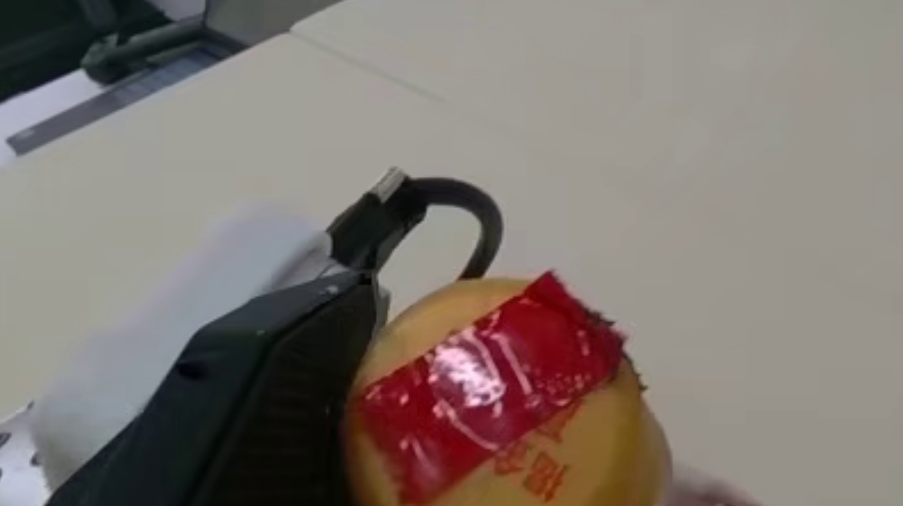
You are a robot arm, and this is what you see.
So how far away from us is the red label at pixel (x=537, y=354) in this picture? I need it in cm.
8.4 cm
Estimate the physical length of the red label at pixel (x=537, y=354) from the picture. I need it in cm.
2.4 cm
